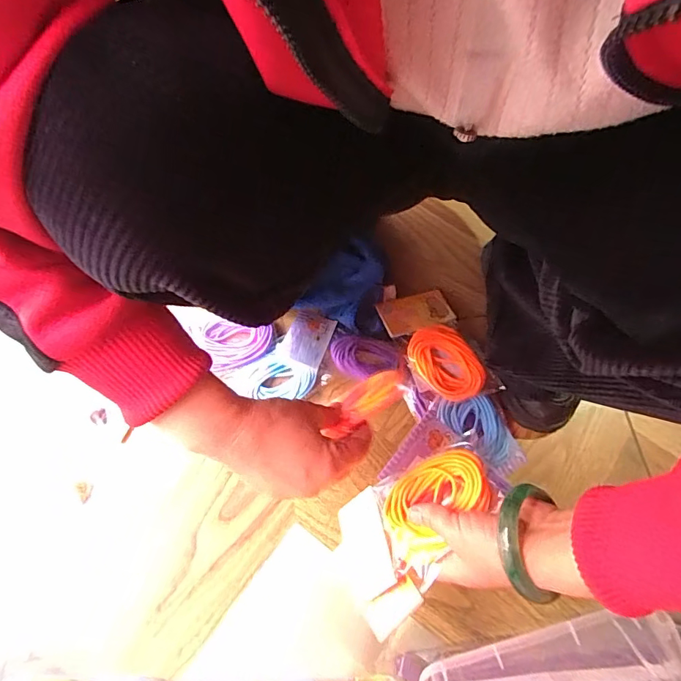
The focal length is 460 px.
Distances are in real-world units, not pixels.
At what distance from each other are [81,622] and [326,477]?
318 mm

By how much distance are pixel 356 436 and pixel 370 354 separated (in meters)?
0.177

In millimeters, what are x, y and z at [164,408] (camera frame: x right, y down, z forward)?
(-111, 43, 289)

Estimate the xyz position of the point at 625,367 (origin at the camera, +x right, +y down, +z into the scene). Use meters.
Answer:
(0.130, 0.013, 0.210)

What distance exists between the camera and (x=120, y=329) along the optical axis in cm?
27.3

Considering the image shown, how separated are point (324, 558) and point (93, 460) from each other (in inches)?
10.64

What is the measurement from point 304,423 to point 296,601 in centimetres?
23.7

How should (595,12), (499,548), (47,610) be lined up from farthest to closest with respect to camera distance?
(47,610), (499,548), (595,12)

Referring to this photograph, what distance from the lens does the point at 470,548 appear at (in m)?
0.313

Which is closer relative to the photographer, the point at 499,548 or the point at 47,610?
the point at 499,548

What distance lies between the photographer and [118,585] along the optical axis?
18.09 inches

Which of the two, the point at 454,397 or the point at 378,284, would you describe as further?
the point at 378,284

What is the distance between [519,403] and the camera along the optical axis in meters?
0.515

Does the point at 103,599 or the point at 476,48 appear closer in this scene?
the point at 476,48

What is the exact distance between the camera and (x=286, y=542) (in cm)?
47.9

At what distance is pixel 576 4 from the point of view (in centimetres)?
15.8

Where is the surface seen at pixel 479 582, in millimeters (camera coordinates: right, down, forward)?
(100, 173, 329)

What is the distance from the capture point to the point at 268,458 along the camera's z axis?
0.321 meters

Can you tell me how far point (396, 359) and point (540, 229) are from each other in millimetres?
220

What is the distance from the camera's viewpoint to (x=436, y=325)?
552 mm

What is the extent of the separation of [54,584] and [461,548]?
40.3 centimetres

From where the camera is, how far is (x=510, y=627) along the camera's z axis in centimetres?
45.1

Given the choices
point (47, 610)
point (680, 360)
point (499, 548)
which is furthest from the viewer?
point (47, 610)
